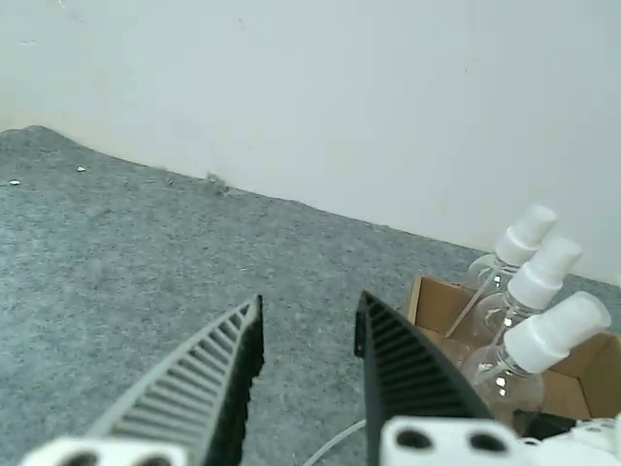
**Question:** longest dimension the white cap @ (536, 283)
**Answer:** 3.9 centimetres

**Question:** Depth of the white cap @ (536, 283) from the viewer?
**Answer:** 22.0 centimetres

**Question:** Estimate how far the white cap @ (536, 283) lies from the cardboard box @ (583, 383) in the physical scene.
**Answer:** 16.0 centimetres

